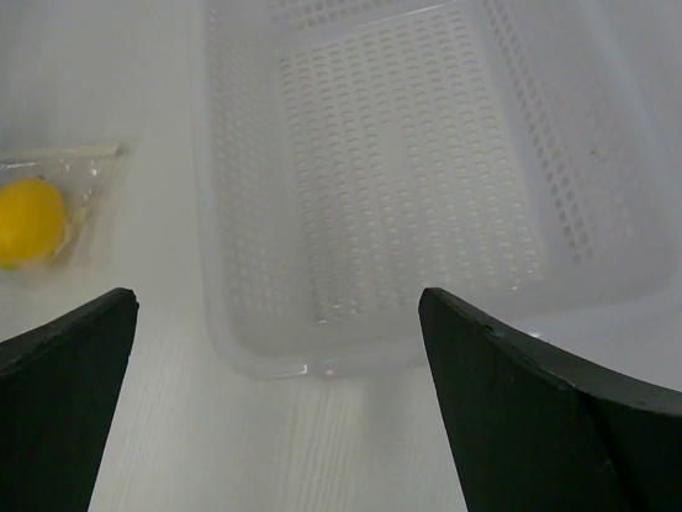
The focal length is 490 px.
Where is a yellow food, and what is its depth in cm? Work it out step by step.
Pixel: (24, 215)
Edges: (13, 181), (33, 261)
Apparent size = √((33 - 13)² + (261 - 181)²) = 82 px
True size ≈ 7.5 cm
Depth = focal length × true size / apparent size = 490 × 7.5 / 82 = 44.8 cm
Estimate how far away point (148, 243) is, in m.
0.44
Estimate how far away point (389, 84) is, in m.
0.42
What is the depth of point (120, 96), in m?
0.50
